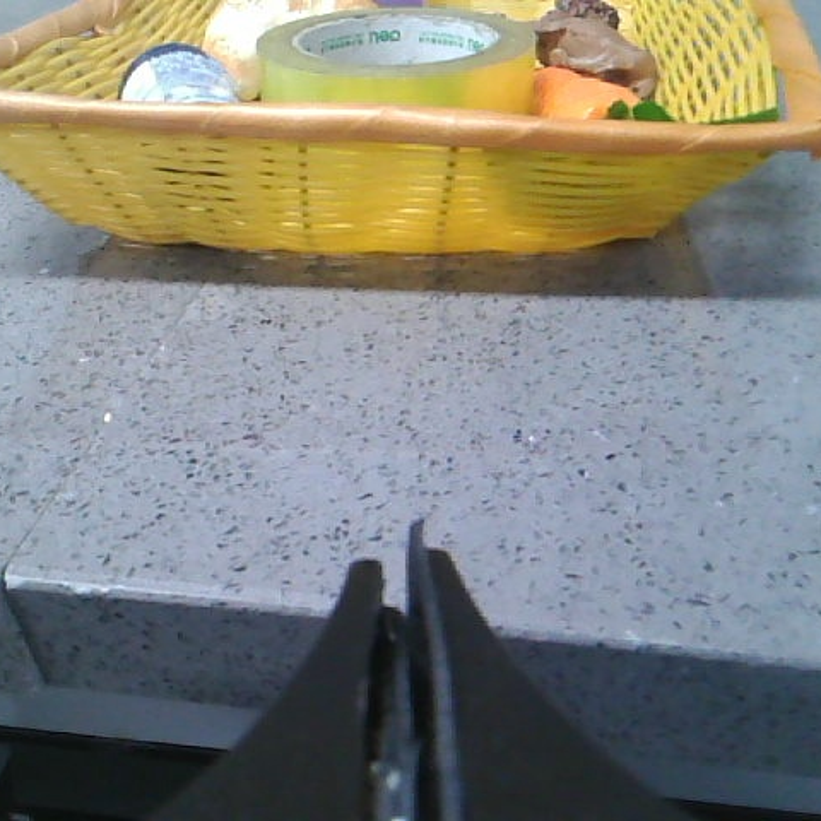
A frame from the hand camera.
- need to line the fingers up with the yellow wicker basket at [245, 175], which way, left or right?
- Left, judging by the image.
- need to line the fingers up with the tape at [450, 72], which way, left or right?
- Right, judging by the image.
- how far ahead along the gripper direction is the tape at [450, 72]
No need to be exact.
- Looks like 22 cm.
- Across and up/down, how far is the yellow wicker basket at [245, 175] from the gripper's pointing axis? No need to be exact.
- You'd move 5 cm left and 4 cm up.
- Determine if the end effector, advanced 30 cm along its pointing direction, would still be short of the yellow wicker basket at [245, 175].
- no
